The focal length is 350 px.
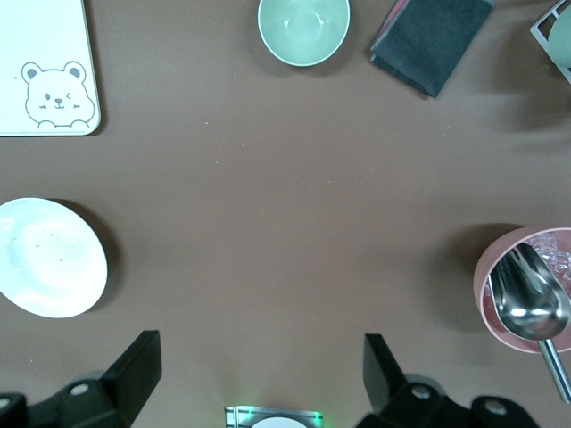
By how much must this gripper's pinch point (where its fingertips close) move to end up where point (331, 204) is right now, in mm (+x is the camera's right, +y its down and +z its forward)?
(82, -77, 402)

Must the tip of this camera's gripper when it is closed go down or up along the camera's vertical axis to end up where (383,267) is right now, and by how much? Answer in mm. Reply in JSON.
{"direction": "down", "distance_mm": 30}

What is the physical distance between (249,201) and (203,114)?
156mm

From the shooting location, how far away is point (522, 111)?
50.7 centimetres

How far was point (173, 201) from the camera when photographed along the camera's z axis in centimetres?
58.4

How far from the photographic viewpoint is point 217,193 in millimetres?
575

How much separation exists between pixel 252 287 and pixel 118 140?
336mm

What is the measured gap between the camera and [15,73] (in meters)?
0.541

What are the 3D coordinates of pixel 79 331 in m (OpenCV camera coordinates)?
(-0.407, 0.227, 0.670)

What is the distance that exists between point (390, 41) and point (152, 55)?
0.352 meters

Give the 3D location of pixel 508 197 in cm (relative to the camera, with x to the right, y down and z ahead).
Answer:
(34.9, -2.8, 54.2)

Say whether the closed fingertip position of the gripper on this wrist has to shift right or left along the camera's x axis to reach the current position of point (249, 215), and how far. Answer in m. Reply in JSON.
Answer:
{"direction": "left", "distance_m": 0.053}

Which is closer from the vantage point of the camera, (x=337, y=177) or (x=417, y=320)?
(x=337, y=177)

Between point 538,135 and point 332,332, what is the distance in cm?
46.1

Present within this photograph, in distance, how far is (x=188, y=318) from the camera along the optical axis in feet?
2.115

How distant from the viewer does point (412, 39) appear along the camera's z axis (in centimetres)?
47.3

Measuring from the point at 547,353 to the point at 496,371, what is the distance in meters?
0.154

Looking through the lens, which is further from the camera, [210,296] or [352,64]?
[210,296]

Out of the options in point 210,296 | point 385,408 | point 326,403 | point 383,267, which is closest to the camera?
point 385,408

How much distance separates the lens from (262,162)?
0.555 m

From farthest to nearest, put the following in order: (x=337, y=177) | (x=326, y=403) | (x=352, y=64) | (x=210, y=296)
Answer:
(x=326, y=403) > (x=210, y=296) > (x=337, y=177) > (x=352, y=64)

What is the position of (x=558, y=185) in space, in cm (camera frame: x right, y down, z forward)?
(42.2, -4.6, 53.2)

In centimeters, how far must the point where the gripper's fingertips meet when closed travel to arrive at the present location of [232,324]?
50.7

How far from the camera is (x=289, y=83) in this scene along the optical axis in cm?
52.0

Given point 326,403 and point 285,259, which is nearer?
point 285,259

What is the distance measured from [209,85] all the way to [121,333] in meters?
0.492

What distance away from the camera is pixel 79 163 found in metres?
0.577
